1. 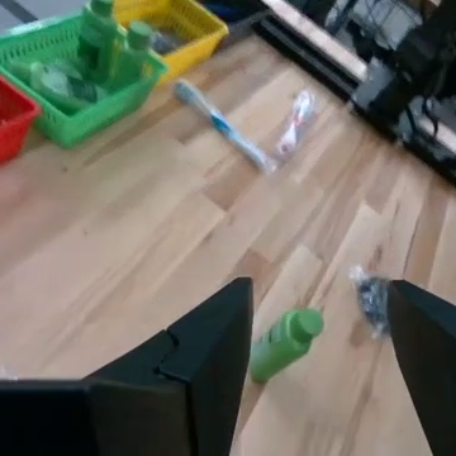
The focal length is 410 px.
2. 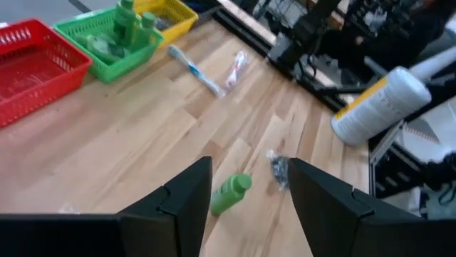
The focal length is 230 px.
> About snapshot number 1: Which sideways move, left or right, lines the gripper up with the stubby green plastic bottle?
Left
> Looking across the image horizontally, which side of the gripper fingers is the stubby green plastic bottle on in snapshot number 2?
Left
